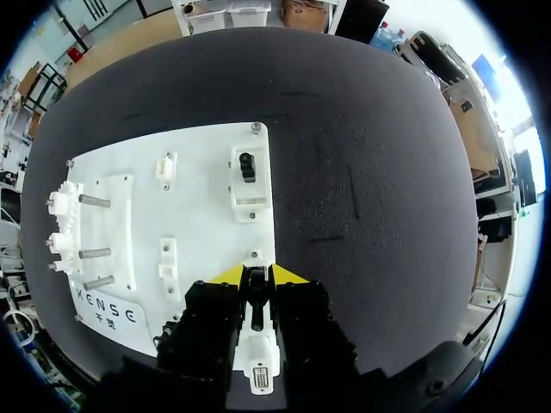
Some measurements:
When pixel column 144, row 79 and the socket block at column 248, row 176 are compared by distance to the camera, the closer is the socket block at column 248, row 176.
Comparing pixel column 350, row 239 and pixel column 269, row 185, the smaller distance from the camera belongs to pixel column 269, row 185.
Measured in 3D, the distance from the white plug at column 260, row 348 to pixel column 156, row 150 is 8 inches.
For pixel column 354, row 160 versus the white plug at column 260, row 348, closer to the camera is the white plug at column 260, row 348.
The distance between the lens and pixel column 156, row 150 is 6 inches.
